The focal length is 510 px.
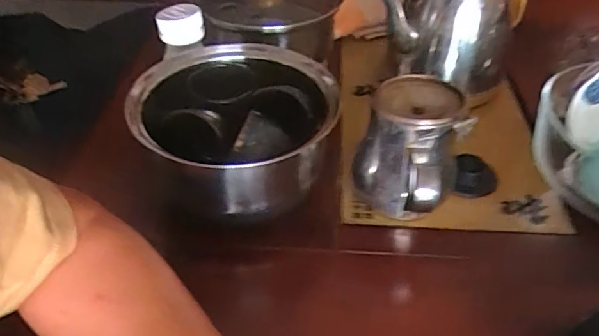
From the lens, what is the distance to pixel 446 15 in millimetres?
508

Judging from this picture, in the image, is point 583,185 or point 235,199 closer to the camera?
point 235,199

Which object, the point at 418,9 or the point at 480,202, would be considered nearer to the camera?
the point at 480,202

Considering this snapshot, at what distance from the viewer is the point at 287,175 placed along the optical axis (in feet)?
1.32

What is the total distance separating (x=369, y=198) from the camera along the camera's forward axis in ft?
1.42

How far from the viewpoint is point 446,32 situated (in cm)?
52.5

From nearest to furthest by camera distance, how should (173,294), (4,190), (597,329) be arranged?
1. (597,329)
2. (4,190)
3. (173,294)

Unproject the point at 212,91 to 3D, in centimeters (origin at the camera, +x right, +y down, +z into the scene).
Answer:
(-7.4, -6.5, 43.6)

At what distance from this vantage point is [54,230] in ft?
1.01

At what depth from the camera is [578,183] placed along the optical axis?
0.45 metres

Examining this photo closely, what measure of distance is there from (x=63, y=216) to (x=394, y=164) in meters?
0.24

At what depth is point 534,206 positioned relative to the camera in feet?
1.48

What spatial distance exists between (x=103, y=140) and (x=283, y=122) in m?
0.64

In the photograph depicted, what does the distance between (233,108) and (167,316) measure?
17.1cm

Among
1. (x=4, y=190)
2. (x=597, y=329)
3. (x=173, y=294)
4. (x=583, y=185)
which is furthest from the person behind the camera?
(x=583, y=185)

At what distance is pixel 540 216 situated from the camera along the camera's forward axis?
44.6 centimetres

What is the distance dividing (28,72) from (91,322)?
61.2 cm

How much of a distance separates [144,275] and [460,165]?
0.954 feet

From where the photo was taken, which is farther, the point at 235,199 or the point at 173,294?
the point at 235,199

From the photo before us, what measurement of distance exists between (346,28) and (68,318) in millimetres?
490

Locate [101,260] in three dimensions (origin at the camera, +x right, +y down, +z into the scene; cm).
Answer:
(-12.4, 5.8, 32.2)

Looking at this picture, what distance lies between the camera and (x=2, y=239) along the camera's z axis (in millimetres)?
282

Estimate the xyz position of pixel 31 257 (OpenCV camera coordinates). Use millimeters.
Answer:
(-154, 51, 295)
